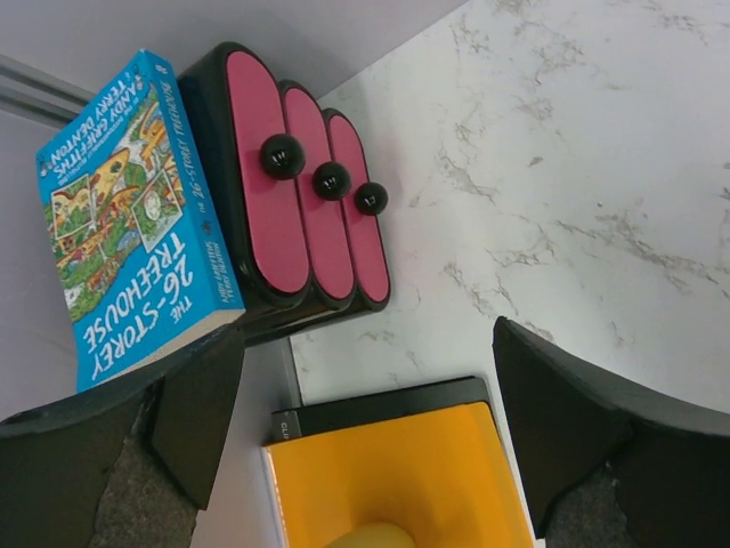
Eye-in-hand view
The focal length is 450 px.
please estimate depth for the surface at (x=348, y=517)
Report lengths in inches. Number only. 16.1
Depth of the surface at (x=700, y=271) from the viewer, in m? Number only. 0.299
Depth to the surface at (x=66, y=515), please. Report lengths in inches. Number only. 2.6
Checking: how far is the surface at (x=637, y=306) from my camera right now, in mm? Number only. 317
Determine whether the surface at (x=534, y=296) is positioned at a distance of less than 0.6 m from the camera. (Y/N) Y.
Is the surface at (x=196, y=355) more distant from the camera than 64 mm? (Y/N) Y.
